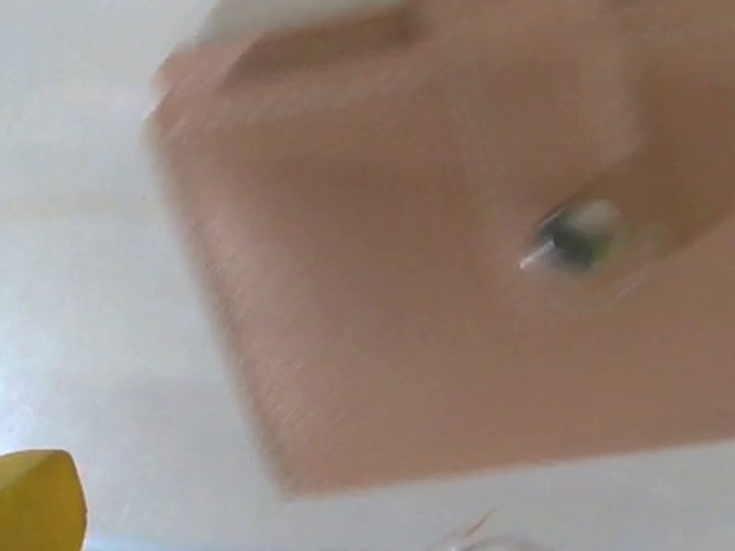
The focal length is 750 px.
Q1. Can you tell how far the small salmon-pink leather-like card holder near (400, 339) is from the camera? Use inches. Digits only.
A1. 4.2

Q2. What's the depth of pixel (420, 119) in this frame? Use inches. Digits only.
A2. 3.5

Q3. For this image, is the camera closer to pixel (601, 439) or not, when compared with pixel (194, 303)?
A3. Yes

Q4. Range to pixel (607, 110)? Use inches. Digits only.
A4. 3.4

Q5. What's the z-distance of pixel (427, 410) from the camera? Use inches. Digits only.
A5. 4.5

